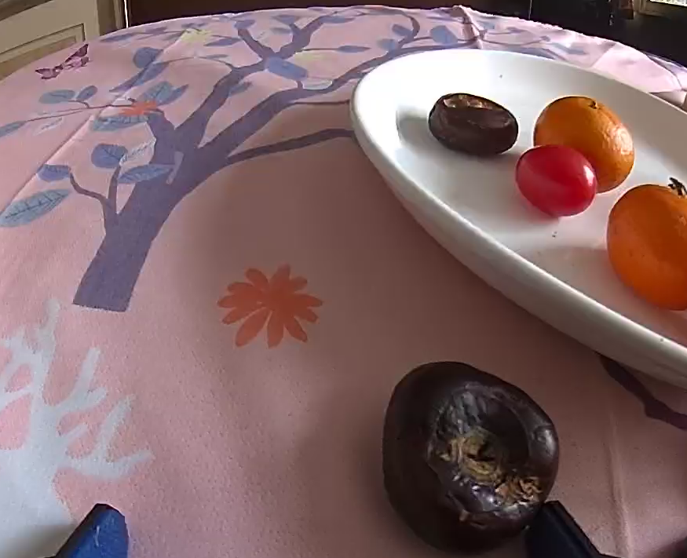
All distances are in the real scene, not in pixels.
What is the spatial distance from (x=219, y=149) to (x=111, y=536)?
185 mm

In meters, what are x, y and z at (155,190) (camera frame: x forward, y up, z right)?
(0.204, 0.042, -0.083)

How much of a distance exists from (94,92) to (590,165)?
33.1 cm

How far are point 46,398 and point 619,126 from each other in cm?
24.2

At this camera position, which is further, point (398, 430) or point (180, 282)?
point (180, 282)

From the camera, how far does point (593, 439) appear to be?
0.12 m

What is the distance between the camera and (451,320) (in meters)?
0.15

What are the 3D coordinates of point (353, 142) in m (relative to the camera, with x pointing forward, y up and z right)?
(0.228, 0.066, 0.005)

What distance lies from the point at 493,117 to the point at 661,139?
142 mm

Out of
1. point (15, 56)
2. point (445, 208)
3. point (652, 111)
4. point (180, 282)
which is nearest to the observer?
point (445, 208)

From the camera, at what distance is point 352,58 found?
335 millimetres

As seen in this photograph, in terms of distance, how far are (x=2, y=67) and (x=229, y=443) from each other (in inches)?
46.09

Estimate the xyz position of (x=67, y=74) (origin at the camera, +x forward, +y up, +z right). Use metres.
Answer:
(0.361, 0.199, -0.243)

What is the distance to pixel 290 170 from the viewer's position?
211 mm

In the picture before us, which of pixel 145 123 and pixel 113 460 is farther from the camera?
pixel 145 123

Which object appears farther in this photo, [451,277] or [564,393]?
[451,277]

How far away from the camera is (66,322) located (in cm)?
14.7

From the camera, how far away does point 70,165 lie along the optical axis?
0.742 ft

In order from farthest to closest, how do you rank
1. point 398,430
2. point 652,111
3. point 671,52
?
point 671,52 > point 652,111 > point 398,430

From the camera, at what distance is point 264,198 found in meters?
0.20

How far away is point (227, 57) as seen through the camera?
336 mm

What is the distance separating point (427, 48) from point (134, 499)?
372 millimetres

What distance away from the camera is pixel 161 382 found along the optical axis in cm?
13.1
